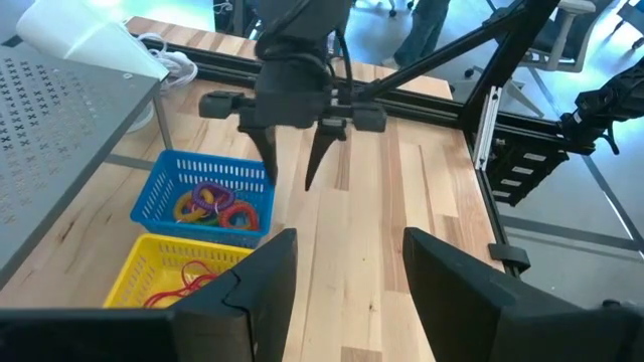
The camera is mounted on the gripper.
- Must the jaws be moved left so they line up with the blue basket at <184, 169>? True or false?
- true
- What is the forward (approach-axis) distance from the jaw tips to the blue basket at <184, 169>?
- 32.6 cm along the approach axis.
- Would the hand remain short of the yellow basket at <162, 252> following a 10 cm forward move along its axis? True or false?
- true
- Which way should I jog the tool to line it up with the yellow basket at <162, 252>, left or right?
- Left!
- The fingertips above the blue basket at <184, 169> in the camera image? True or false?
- False.
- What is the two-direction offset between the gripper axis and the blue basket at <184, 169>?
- To line the gripper up with the blue basket at <184, 169> in its own frame, it should move 20.2 cm to the left and 7.7 cm down.
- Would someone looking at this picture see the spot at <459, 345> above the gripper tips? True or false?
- False.
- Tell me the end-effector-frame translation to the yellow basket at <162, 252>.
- Move 19.0 cm to the left, 13.9 cm down and 21.4 cm forward.
